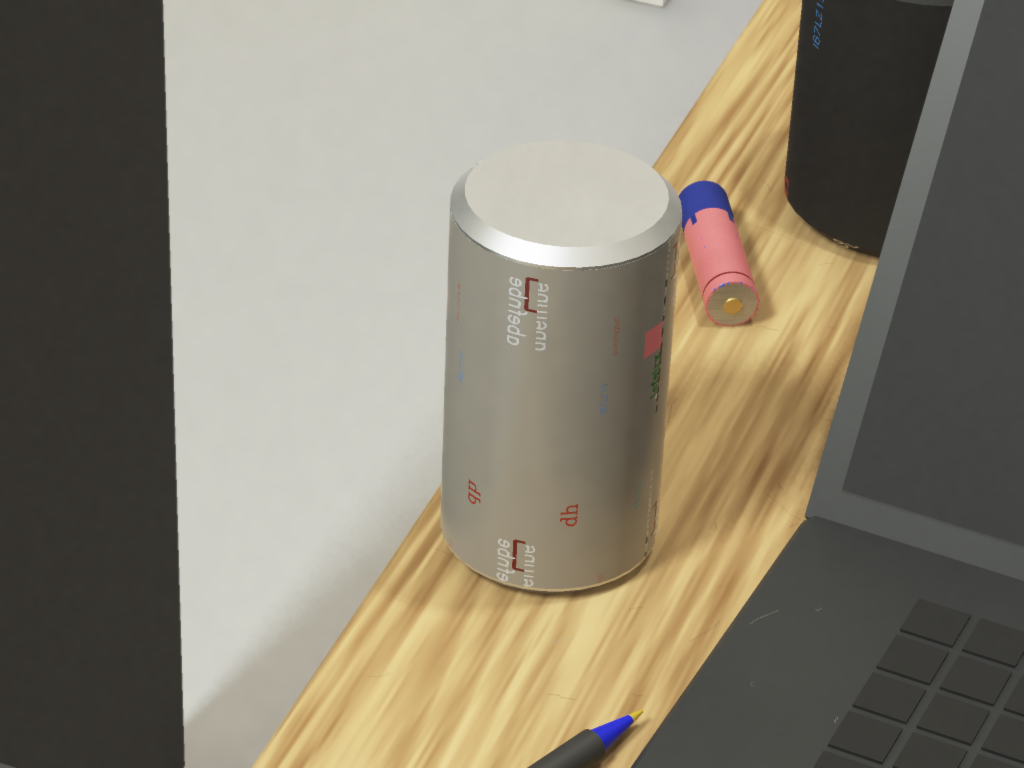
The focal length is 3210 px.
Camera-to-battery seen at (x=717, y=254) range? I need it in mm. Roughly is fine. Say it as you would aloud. one thousand eighty millimetres
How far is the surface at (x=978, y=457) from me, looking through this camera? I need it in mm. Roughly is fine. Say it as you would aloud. nine hundred fifty-four millimetres
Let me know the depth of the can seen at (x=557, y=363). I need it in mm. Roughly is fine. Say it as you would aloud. nine hundred two millimetres
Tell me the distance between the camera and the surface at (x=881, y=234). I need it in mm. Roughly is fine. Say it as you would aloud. one thousand one hundred three millimetres
